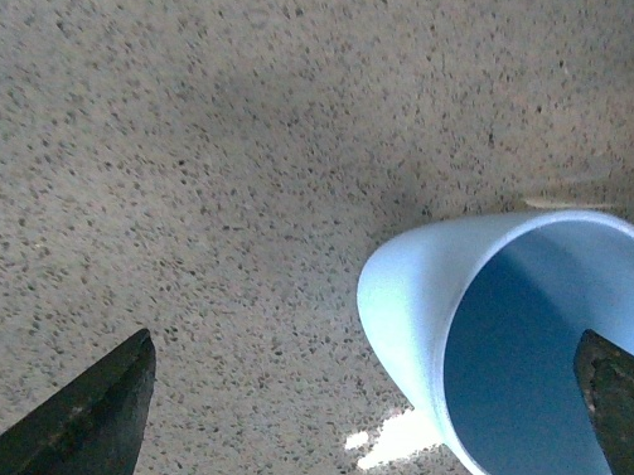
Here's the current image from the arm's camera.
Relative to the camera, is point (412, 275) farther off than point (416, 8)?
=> nope
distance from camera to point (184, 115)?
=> ~20.6cm
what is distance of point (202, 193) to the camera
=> ~20.8cm
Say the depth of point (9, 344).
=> ~19.5cm
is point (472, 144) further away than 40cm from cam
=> nope
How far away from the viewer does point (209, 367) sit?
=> ~21.1cm
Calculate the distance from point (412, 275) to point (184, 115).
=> ~11.7cm
